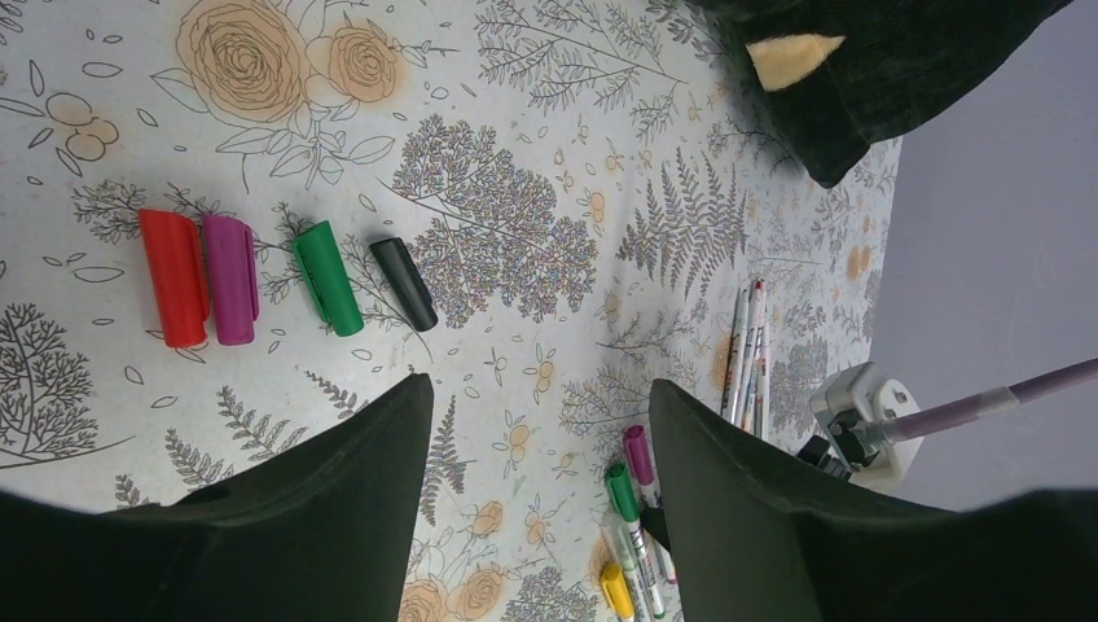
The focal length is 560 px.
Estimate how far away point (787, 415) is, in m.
0.534
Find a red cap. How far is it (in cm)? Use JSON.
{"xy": [170, 232], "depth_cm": 16.2}
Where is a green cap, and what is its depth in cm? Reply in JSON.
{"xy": [619, 486], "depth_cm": 34.0}
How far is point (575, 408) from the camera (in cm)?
31.4
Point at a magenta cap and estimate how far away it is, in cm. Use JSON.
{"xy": [227, 233], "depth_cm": 17.2}
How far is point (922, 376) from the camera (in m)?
0.698
